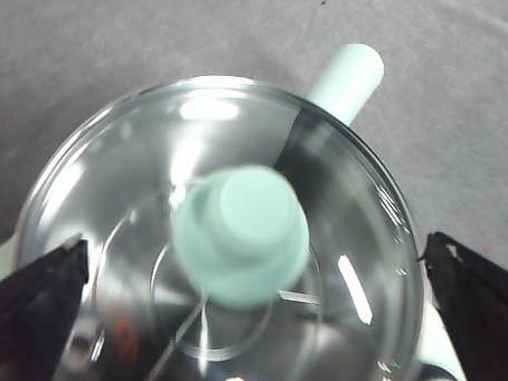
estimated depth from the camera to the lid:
16.7 cm
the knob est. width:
4.7 cm
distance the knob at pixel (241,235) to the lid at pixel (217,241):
1.0 cm
